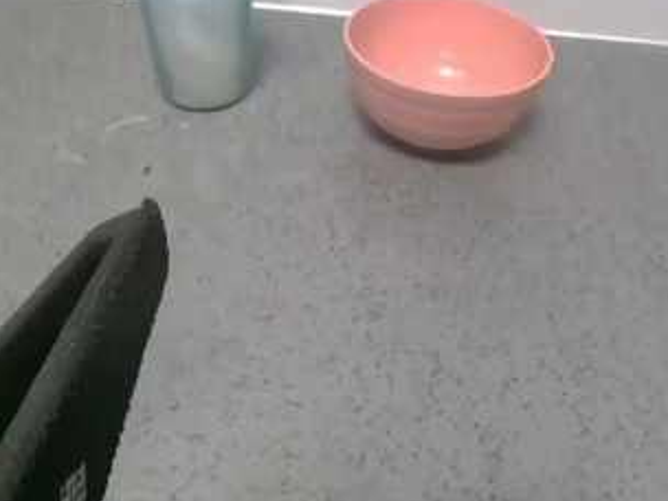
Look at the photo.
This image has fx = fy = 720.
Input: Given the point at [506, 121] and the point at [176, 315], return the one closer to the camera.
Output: point at [176, 315]
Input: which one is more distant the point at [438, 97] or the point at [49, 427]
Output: point at [438, 97]
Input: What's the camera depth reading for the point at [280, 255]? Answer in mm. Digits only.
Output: 442
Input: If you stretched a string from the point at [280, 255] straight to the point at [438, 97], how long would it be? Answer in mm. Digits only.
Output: 140
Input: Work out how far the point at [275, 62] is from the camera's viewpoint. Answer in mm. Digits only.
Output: 607
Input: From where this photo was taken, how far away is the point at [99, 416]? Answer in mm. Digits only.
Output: 90
